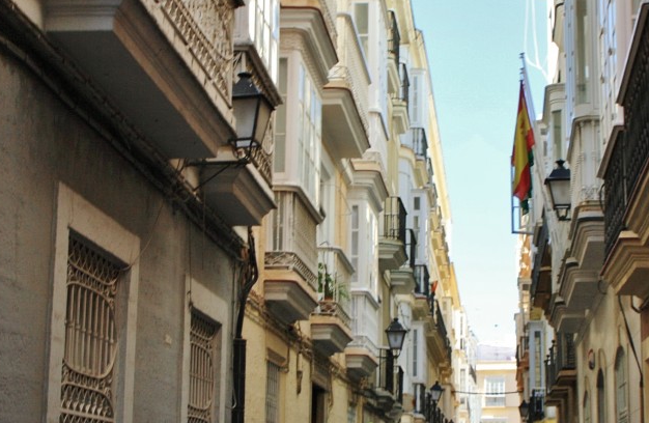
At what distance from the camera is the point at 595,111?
594 inches

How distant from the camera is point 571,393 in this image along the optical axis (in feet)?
82.8

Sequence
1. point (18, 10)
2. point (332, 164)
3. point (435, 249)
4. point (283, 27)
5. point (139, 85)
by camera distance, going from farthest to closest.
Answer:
point (435, 249)
point (332, 164)
point (283, 27)
point (139, 85)
point (18, 10)

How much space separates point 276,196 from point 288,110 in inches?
43.6

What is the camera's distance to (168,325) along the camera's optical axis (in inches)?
411

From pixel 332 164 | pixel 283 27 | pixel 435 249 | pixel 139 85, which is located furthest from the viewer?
pixel 435 249

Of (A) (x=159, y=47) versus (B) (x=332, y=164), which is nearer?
(A) (x=159, y=47)

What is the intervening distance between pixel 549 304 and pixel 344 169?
689 cm

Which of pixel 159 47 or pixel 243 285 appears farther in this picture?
pixel 243 285

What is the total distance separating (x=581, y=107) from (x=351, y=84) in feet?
16.0

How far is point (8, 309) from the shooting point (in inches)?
277

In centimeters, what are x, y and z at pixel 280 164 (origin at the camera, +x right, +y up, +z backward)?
(-51, 55, -1517)

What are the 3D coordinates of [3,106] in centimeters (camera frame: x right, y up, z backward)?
(-170, 56, -692)

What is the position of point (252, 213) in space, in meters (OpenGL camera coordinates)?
(-0.67, -0.02, -12.15)

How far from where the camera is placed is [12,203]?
7.08 m

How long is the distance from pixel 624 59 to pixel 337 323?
7.43 m

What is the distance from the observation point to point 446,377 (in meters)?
54.6

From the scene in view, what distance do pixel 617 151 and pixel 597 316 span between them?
6.70 m

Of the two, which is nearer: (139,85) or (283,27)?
(139,85)

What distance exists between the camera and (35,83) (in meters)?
7.35

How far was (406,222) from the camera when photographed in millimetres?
35539

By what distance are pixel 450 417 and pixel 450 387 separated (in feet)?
6.64

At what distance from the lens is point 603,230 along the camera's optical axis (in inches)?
557
